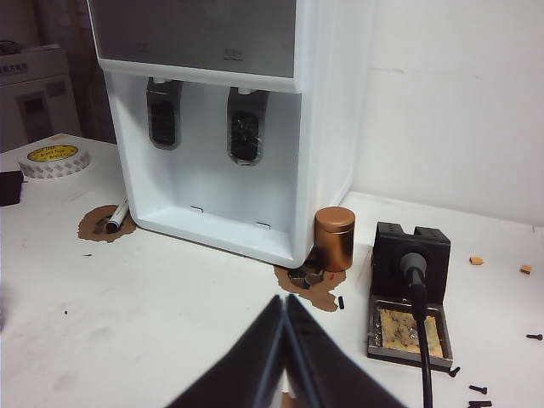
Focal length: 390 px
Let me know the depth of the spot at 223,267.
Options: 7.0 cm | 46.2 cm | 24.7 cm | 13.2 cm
46.2 cm

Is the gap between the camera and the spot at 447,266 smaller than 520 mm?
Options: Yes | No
Yes

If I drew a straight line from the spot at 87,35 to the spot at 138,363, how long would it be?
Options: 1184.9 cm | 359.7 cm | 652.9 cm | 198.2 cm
198.2 cm

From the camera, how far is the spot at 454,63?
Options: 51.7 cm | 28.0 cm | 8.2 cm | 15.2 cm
51.7 cm

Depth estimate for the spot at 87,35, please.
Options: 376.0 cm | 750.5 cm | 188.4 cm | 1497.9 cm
188.4 cm

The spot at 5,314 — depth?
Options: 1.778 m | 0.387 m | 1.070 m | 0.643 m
0.387 m

